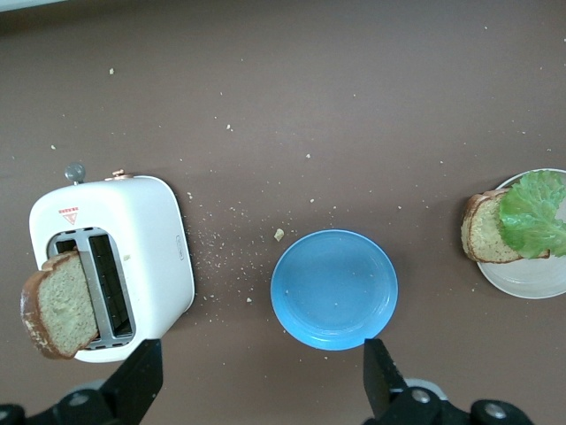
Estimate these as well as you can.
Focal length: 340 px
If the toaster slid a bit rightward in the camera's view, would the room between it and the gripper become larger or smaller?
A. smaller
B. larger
A.
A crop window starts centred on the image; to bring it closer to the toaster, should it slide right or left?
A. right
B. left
B.
